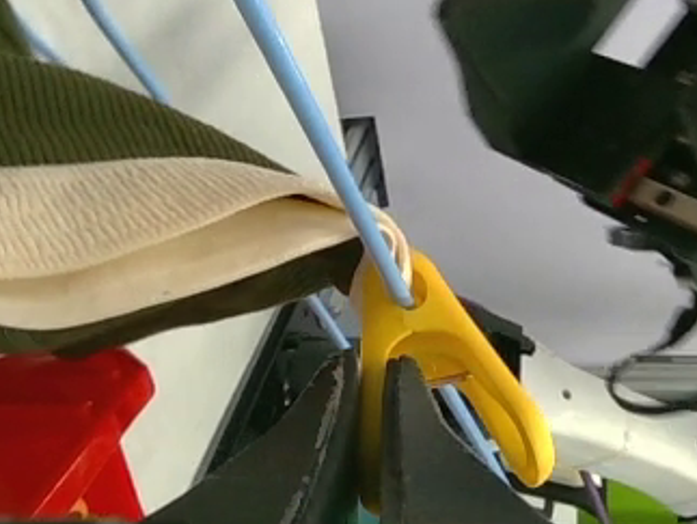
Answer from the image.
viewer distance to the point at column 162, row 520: 7.8 cm
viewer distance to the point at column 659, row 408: 50.3 cm
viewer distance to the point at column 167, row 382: 41.1 cm
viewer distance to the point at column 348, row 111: 76.8 cm
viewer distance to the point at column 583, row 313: 84.3 cm
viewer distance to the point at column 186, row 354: 43.1 cm
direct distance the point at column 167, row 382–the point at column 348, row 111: 41.5 cm
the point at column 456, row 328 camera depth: 15.0 cm
